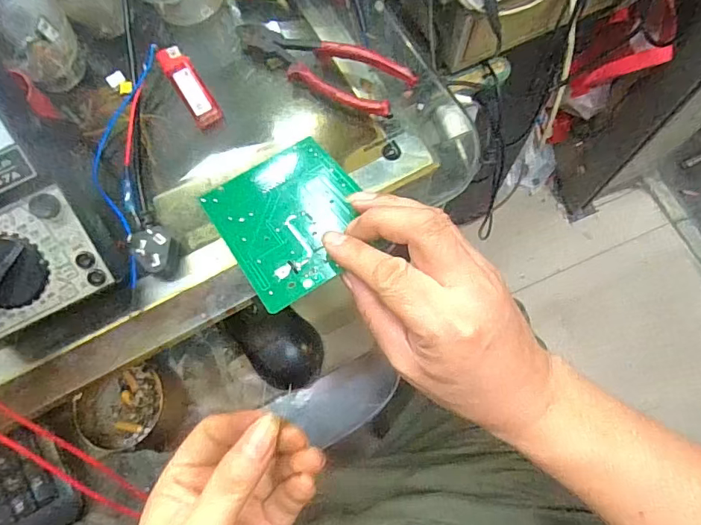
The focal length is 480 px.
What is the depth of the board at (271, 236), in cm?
31.0
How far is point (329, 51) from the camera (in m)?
0.374
